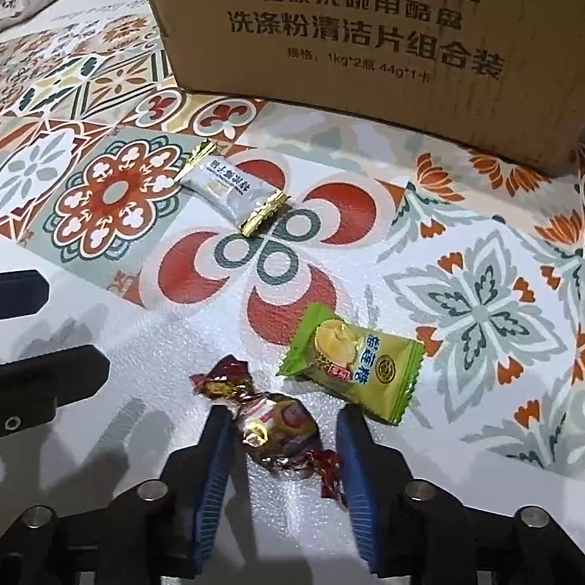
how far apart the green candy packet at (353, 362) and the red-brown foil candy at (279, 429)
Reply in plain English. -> Estimated: 3.2 centimeters.
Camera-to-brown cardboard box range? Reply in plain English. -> That's 13.3 centimeters.
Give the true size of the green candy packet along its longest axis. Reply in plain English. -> That's around 4.6 centimeters.
